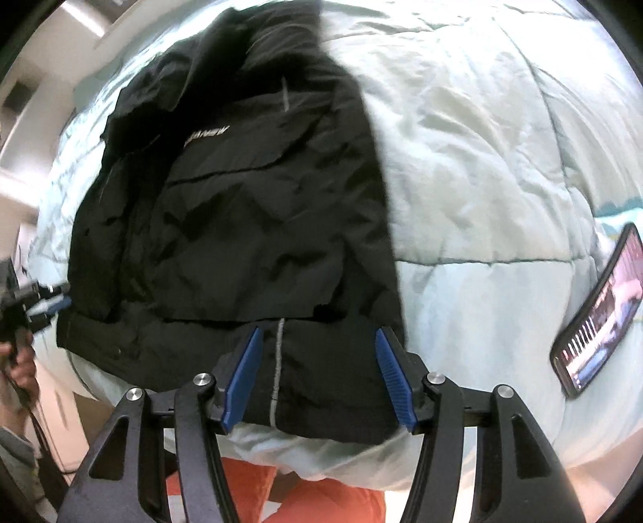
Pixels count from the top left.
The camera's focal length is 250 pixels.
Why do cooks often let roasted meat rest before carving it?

Resting helps the meat keep its juices when it is cut.

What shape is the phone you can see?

It is a rectangle with rounded corners.

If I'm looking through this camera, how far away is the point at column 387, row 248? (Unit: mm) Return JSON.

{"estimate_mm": 138}

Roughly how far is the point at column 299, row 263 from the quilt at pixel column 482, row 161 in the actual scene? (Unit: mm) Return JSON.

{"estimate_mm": 167}

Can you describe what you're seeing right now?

I see a black jacket spread out on a pale blue quilted cover, with a phone lying to the right, my gripper's blue-padded jaws in front, and part of a person holding another device at the left.

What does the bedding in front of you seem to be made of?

It seems to be made of soft, padded fabric.

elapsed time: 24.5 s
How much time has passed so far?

24.5 seconds

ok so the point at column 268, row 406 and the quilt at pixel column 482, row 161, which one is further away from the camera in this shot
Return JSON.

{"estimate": "quilt at pixel column 482, row 161"}

